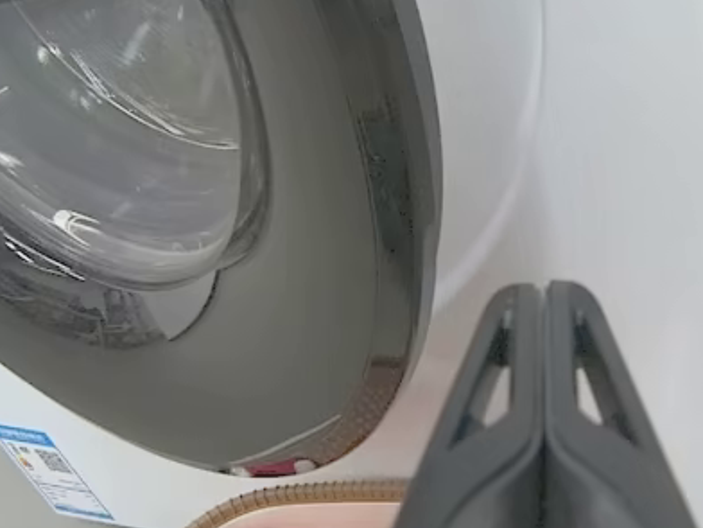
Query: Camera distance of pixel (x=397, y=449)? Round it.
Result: Around 54 cm.
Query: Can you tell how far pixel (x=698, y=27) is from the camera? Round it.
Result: Around 29 cm.
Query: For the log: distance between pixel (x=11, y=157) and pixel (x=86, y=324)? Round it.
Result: Around 11 cm.
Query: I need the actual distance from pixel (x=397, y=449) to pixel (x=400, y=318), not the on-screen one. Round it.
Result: Around 23 cm.
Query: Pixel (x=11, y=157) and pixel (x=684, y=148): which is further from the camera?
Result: Pixel (x=11, y=157).
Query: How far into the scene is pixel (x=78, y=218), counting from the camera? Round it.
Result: Around 52 cm.
